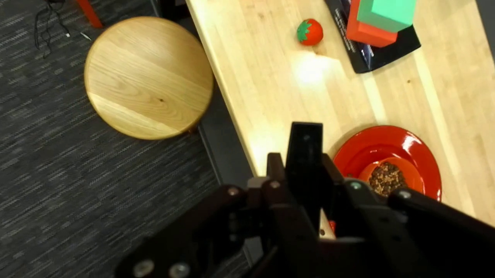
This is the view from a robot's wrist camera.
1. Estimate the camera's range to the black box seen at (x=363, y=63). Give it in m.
It's 0.519 m away.
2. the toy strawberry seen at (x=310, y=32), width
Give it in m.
About 0.046 m, judging by the image.
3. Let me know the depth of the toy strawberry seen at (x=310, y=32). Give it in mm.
It's roughly 487 mm from the lens.
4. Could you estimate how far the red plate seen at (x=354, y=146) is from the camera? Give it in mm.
Estimated at 532 mm.
